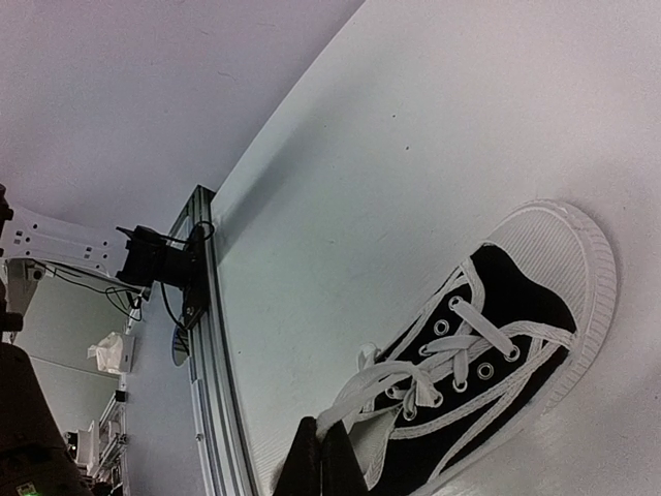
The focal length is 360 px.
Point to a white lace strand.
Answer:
[382,382]

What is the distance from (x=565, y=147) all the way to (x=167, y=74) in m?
0.57

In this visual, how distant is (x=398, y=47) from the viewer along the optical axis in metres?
0.38

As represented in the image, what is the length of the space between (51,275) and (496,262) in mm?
1018

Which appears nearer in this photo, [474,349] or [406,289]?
[474,349]

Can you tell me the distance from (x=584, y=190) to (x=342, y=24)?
1.650ft

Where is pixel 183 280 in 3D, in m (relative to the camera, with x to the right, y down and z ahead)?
(-0.230, 0.052, 0.554)

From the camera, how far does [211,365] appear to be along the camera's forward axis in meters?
0.45

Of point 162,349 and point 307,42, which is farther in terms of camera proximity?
point 162,349

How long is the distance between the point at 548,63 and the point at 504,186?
118 mm

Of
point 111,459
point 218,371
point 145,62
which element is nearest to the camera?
point 218,371

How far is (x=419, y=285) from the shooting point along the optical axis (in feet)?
0.86

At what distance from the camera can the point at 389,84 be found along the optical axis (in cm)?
37.0

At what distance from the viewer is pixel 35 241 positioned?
333 millimetres

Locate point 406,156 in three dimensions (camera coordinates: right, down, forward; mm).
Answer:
(77, -85, 316)

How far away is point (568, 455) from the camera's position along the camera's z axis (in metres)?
0.14

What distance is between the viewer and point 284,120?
550 millimetres

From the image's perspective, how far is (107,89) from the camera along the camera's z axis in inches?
19.30
